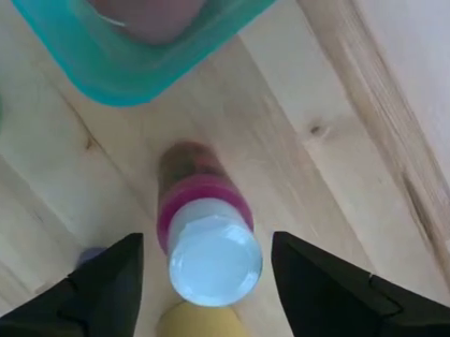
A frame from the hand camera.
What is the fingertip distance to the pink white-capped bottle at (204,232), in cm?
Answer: 1.6 centimetres
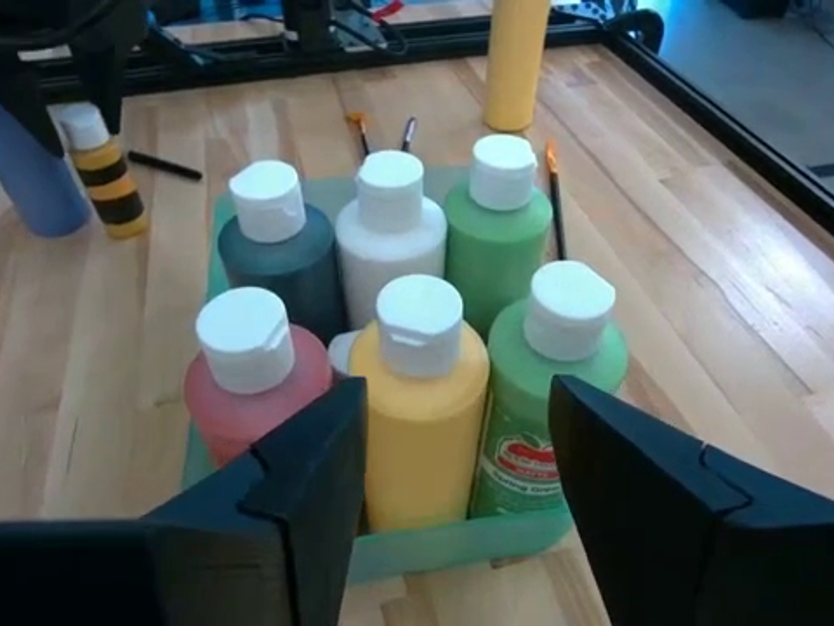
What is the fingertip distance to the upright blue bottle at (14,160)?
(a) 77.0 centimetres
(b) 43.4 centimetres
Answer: (b)
